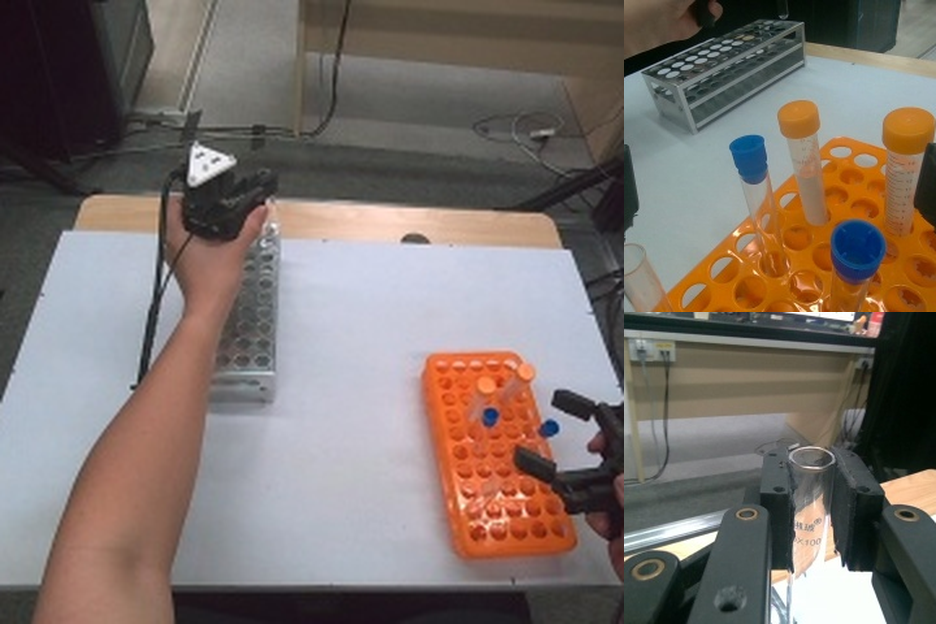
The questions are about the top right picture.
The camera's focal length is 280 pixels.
Tell me the distance between the camera and the uncapped tube located at x=634, y=276. In cm, please. Just the number.
10.8
How long is the metal rack located at x=731, y=61 in actual size in cm? Just the number.
26.4
How long would a straight line from the metal rack located at x=731, y=61 to the uncapped tube located at x=634, y=276 be in cm? Just the number.
32.6
